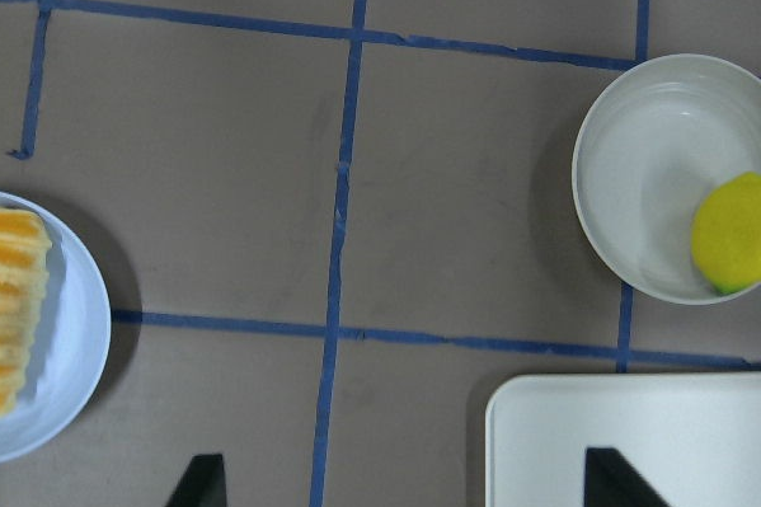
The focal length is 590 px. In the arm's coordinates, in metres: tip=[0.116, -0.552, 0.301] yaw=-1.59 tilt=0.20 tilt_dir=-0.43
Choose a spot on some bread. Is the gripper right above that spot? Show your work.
Bread: pixel (0, 244)
Where the gripper would land: (346, 357)
Error right in the picture ~ -0.242 m
Error up in the picture ~ 0.088 m
Picture right, in the arm's axes = (cos(yaw), sin(yaw)) = (cos(-1.59), sin(-1.59)) = (-0.019, -1.000)
Picture up, in the arm's axes = (-sin(yaw), cos(yaw)) = (1.000, -0.019)
Move = error right * picture right + error up * picture up = -0.242 * (-0.019, -1.000) + 0.088 * (1.000, -0.019) = (0.093, 0.240) m
Target = tip + move = (0.116, -0.552) + (0.093, 0.240) = (0.209, -0.312) m
Length of the move = sqrt(0.093**2 + 0.240**2) = 0.257 m
Lined up (within 0.02 m)? 0.257 >= 0.02, so no
